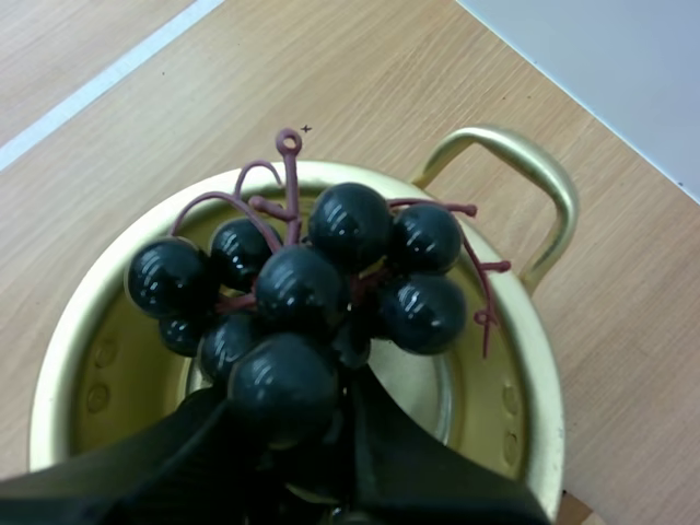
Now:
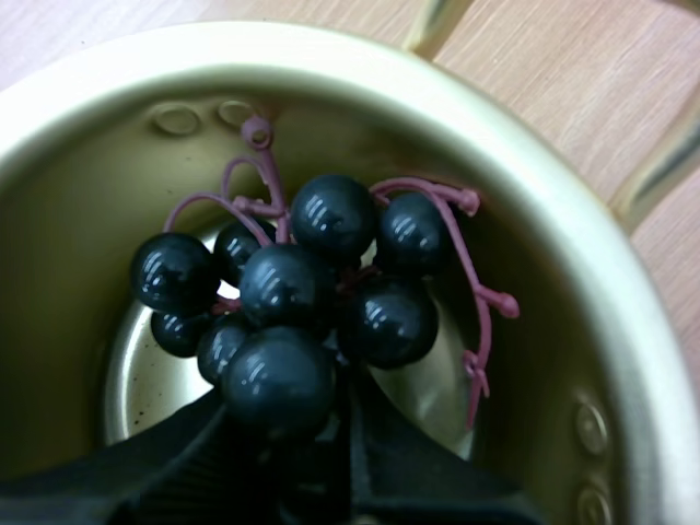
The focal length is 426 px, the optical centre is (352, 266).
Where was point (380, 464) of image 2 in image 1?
on the gripper
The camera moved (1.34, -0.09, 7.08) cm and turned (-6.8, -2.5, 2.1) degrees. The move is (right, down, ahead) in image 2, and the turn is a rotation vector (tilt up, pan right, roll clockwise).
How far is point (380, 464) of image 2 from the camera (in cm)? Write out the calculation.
Match in image 1: it moves with the camera, so can't triangulate
Depth: about 6.2 cm
